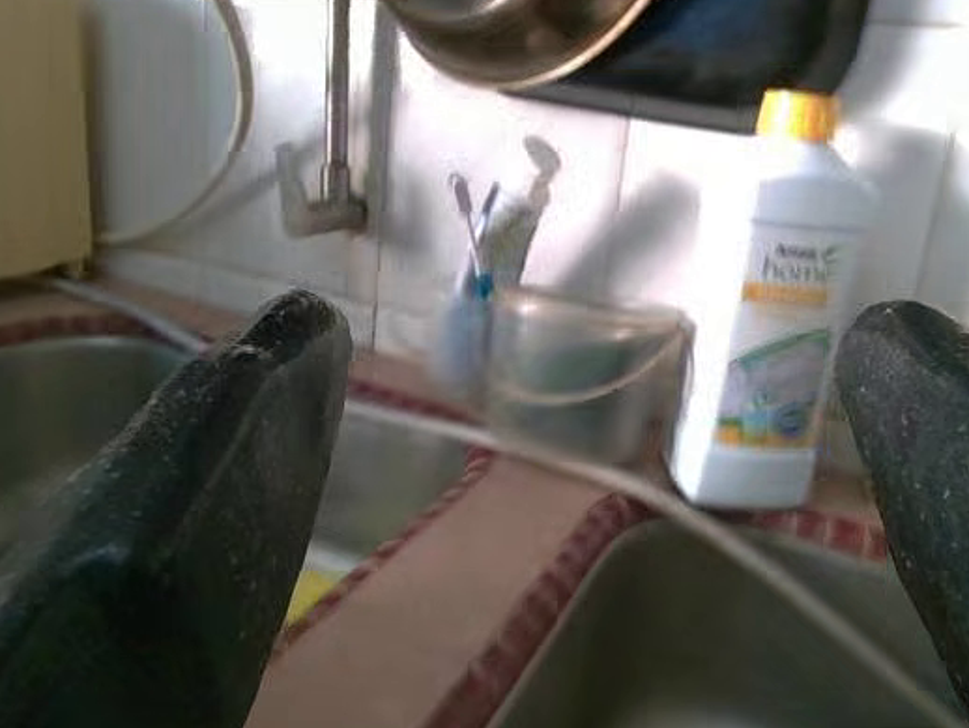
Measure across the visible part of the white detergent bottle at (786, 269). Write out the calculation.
True span ≈ 22.9 cm
Endpoints: (731, 506), (827, 96)
Span in the image = √((827 - 731)² + (506 - 96)²) = 421 px
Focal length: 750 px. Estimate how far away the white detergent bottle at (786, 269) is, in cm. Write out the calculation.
Distance = focal length · true span / span in the image = 750 · 22.9 / 421 = 40.8 cm
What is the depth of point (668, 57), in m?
0.441
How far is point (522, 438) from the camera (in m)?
0.445
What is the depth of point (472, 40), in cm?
47.1
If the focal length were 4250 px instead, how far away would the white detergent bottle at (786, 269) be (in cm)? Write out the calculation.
Distance = focal length · true span / span in the image = 4250 · 22.9 / 421 = 231.2 cm
